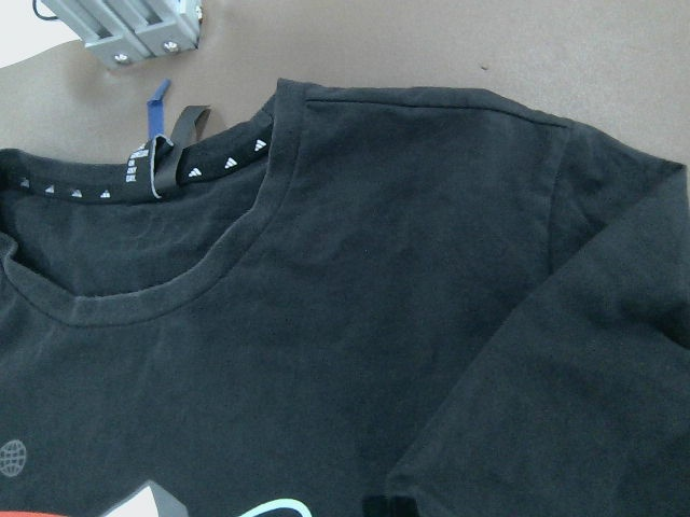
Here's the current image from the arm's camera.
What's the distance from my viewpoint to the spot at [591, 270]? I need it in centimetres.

About 20 centimetres.

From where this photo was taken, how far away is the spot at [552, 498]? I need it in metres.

About 0.18 metres.

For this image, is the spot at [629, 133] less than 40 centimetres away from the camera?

Yep.

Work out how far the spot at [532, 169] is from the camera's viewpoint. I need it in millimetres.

About 223 millimetres.

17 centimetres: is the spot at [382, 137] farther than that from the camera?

Yep.

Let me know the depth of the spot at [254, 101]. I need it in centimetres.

About 28 centimetres.

